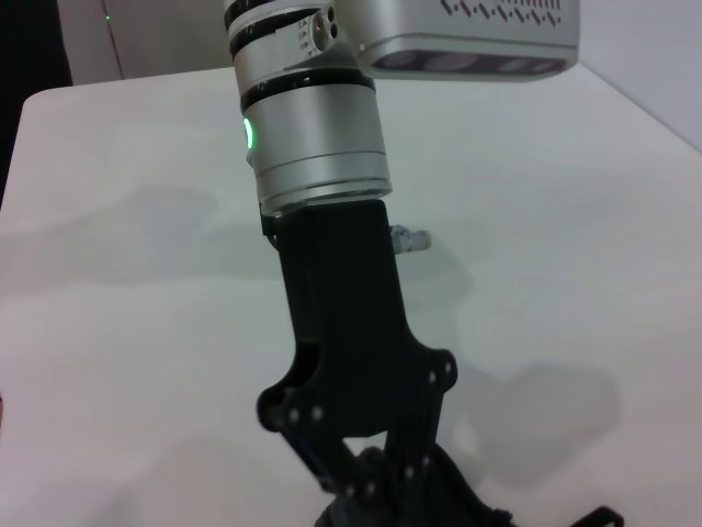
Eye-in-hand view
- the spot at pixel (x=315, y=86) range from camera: 24.1 cm
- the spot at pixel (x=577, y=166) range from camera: 57.6 cm
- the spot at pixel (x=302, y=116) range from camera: 24.2 cm
